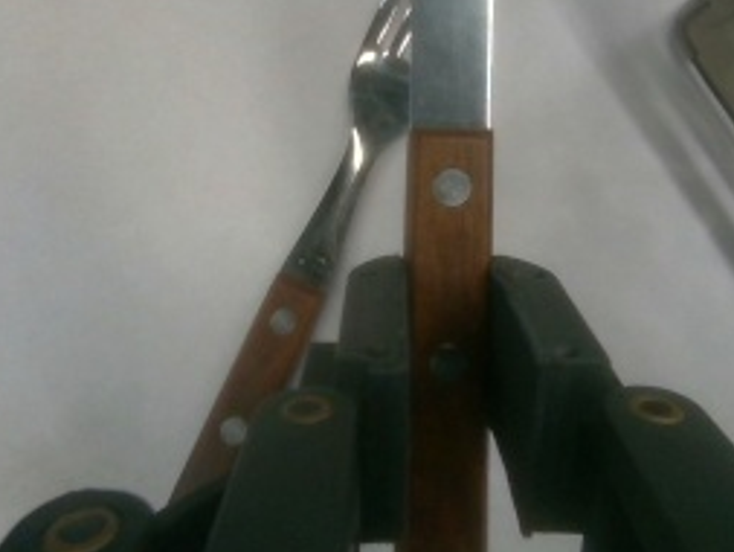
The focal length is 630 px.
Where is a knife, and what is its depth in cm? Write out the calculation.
Position in the image: (439, 547)
Edges: (407, 263), (488, 265)
Size in pixels = √((488 - 407)² + (265 - 263)²) = 81 px
True size ≈ 1.1 cm
Depth = focal length · true size / size in pixels = 630 · 1.1 / 81 = 8.6 cm
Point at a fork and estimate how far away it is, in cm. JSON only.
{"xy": [277, 335], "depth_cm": 14.7}
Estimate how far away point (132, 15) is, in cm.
16.6
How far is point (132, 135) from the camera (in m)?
0.16
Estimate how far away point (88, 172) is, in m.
0.16
